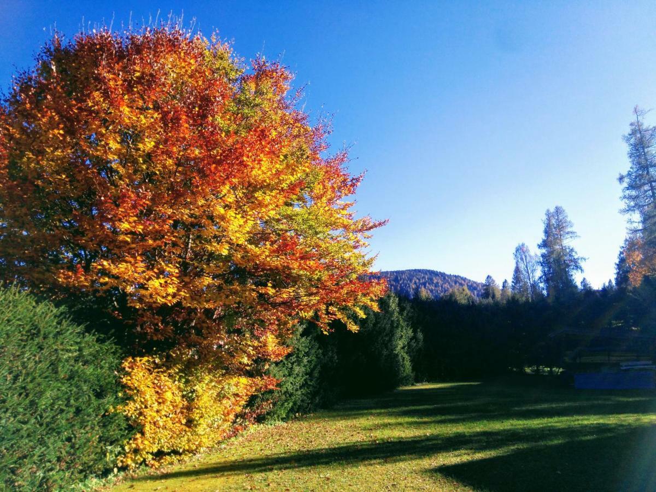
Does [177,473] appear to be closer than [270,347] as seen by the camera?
Yes

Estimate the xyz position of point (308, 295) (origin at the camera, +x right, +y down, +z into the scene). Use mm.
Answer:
(-588, 1500, 11195)

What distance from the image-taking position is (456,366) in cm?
3067

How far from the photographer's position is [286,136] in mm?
12547

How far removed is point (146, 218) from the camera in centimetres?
773

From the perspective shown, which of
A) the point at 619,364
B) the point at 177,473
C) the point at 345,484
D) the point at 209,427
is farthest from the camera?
the point at 619,364

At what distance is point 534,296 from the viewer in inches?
1943

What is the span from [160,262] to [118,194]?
1637mm

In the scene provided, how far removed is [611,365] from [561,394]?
7.47m

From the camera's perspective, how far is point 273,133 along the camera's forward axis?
10.5 metres

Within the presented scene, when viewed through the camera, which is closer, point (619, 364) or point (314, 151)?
point (314, 151)

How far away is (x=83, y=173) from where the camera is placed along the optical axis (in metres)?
7.38

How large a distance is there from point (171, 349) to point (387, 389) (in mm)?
17549

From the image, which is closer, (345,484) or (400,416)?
(345,484)

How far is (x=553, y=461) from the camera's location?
22.8 feet

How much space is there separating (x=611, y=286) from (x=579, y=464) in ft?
138

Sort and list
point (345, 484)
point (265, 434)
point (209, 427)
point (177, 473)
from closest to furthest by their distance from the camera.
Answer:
1. point (345, 484)
2. point (177, 473)
3. point (209, 427)
4. point (265, 434)

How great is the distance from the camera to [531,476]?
6.23 metres

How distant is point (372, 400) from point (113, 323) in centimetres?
1464

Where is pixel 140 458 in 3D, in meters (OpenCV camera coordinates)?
(-3.77, 4.29, 7.44)

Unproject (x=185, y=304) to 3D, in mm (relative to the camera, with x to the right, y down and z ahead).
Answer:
(-3118, 1287, 8086)

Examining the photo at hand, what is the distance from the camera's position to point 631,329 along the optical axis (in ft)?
84.7

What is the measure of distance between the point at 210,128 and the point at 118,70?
7.18 ft
